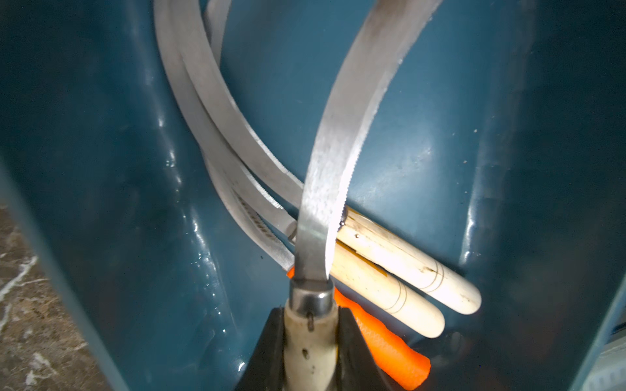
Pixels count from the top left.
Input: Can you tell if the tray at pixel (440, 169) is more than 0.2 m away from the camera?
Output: no
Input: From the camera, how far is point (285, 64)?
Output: 12.2 cm
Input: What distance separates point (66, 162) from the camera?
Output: 8.4 cm
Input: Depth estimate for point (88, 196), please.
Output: 9.2 cm
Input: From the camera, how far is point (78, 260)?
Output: 8.8 cm
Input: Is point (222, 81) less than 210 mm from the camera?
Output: yes
